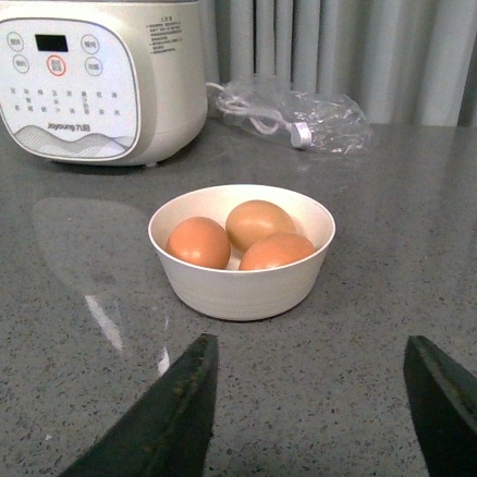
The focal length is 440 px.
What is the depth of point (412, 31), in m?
0.63
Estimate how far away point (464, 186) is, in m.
0.46
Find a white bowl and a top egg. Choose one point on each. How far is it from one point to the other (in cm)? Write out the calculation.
White bowl: pixel (228, 293), depth ≈ 24.2 cm
Top egg: pixel (254, 219), depth ≈ 29.5 cm
Offset across the image ≈ 4.7 cm
Depth offset = 29.5 - 24.2 = 5.3 cm
Straight-line distance = √(offset across the image² + depth offset²) = √(4.7² + 5.3²) = 7.1 cm
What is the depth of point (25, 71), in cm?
40.5
